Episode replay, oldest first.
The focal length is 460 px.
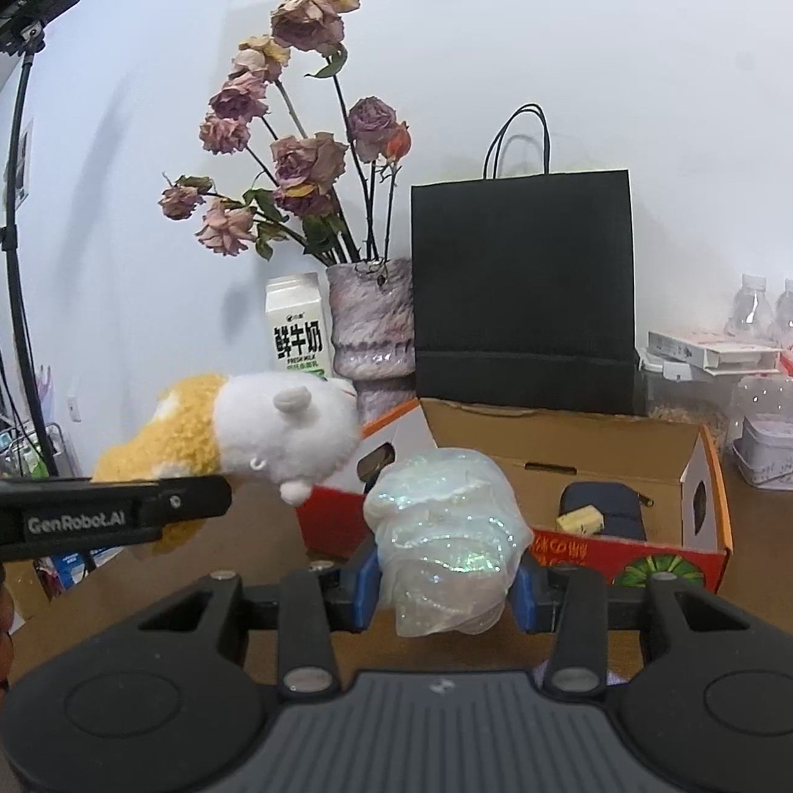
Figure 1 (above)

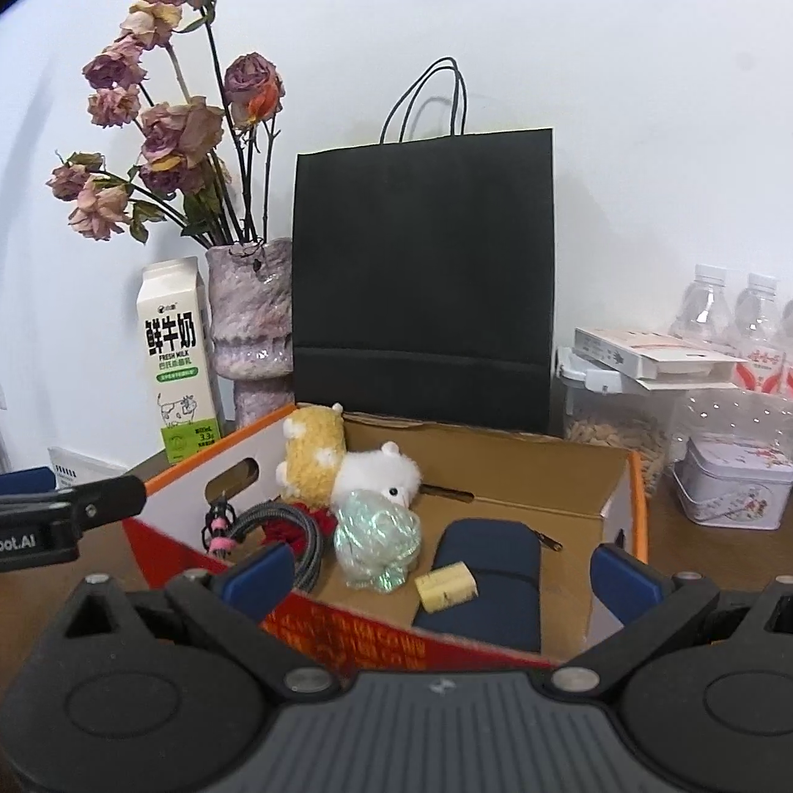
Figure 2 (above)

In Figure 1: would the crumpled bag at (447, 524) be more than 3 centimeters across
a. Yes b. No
a. Yes
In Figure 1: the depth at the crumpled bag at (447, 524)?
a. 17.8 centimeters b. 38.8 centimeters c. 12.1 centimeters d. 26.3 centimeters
c. 12.1 centimeters
